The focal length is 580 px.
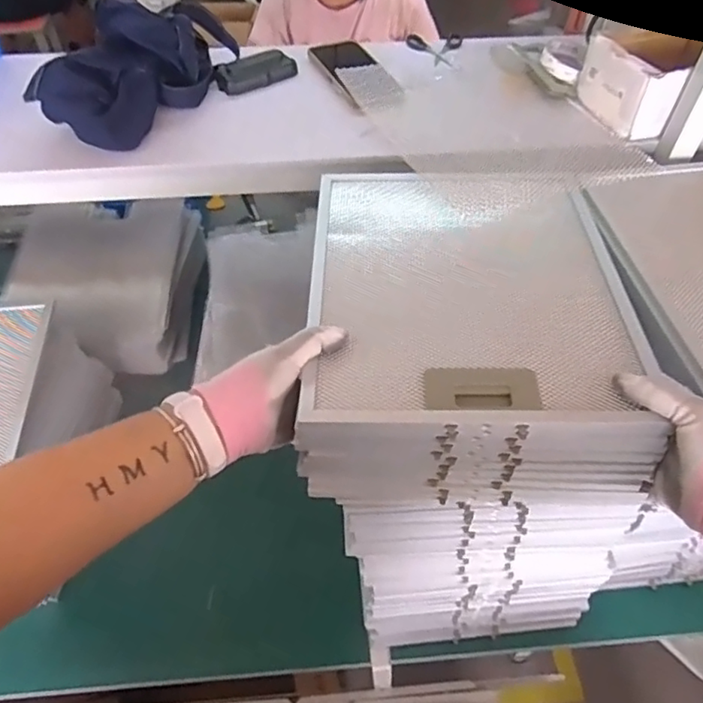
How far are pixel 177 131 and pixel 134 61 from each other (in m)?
0.087

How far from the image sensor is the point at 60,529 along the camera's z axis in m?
0.361

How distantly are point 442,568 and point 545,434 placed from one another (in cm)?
27.4

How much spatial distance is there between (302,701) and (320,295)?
2.199 ft

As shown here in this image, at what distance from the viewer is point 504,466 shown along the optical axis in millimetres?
461

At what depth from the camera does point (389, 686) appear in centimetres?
86.1

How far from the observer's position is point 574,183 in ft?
2.055

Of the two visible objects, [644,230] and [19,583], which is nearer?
[19,583]

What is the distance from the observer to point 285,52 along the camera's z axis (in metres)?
0.801

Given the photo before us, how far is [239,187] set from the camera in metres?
0.690

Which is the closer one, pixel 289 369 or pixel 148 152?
pixel 289 369

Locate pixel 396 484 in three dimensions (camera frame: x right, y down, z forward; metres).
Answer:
(0.039, 0.113, 0.491)

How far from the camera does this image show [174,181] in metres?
0.687

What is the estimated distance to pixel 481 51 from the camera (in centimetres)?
83.0

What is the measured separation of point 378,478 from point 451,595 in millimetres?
272

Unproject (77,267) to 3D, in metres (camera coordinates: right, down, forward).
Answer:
(-0.491, -0.152, 1.039)

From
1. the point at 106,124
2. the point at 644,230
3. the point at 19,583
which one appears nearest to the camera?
the point at 19,583

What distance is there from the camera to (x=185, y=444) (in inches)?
16.28

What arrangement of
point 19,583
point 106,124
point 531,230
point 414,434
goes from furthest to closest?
point 106,124, point 531,230, point 414,434, point 19,583

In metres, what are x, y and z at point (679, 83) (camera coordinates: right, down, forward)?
(0.362, -0.296, 0.639)

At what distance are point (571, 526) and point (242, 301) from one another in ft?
2.121

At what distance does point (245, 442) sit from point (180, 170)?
0.378m

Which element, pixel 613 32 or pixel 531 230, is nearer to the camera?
pixel 531 230
